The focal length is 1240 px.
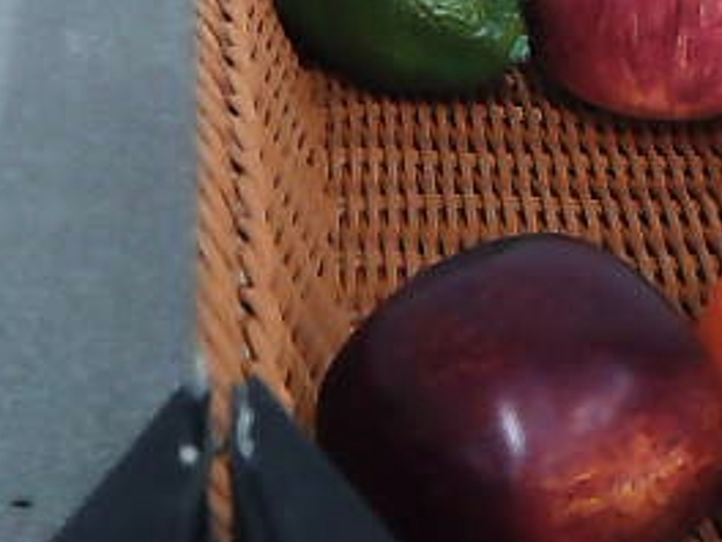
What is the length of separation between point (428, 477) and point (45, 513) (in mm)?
94

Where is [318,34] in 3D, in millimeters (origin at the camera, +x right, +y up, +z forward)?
(-12, 70, 363)

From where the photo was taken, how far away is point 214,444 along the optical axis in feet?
0.41

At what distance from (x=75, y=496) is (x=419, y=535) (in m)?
0.09

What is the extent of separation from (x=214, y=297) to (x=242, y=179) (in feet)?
0.12

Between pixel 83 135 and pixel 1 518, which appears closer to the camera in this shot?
pixel 1 518

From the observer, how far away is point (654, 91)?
344mm

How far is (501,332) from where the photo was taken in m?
0.21

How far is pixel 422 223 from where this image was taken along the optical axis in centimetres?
32.7

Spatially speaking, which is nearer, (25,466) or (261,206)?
(261,206)

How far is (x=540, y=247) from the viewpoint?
22.9cm

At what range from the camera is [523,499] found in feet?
0.66

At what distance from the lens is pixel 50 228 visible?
12.95 inches

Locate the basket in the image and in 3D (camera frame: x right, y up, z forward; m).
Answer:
(269, 179), at (-0.019, 0.019, 0.253)

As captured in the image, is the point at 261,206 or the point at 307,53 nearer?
the point at 261,206

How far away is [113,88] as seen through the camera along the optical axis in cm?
38.6

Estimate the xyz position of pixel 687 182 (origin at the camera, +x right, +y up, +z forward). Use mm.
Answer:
(89, 25, 353)

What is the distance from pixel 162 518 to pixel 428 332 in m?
0.12

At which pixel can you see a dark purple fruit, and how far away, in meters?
[529,403], 0.202 meters
